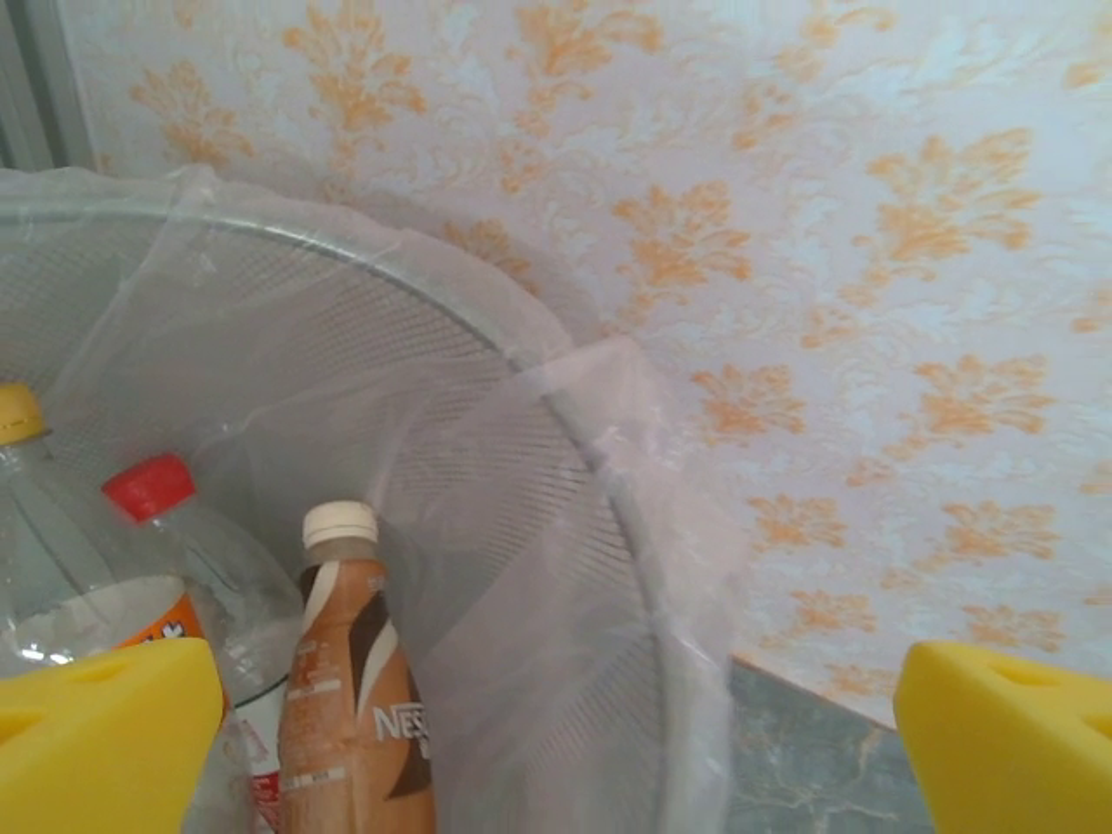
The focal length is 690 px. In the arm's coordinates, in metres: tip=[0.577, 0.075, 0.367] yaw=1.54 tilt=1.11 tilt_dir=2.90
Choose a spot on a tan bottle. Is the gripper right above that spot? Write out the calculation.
Tan bottle: pixel (353, 737)
Going straight down, the gripper lands at: (359, 811)
Error right in the image ≈ -0.006 m
Error up in the image ≈ 0.024 m
Image right, in the arm's axes = (cos(yaw), sin(yaw)) = (cos(1.54), sin(1.54)) = (0.031, 1.000)
Image up, in the arm's axes = (-sin(yaw), cos(yaw)) = (-1.000, 0.031)
Move = error right × image right + error up × image up = -0.006 × (0.031, 1.000) + 0.024 × (-1.000, 0.031) = (-0.024, -0.005) m
Goal = tip + move = (0.577, 0.075) + (-0.024, -0.005) = (0.553, 0.070) m
Distance to move = √((-0.024)² + (-0.005)²) = 0.025 m
Lined up (within 0.02 m)? 0.025 ≥ 0.02, so no
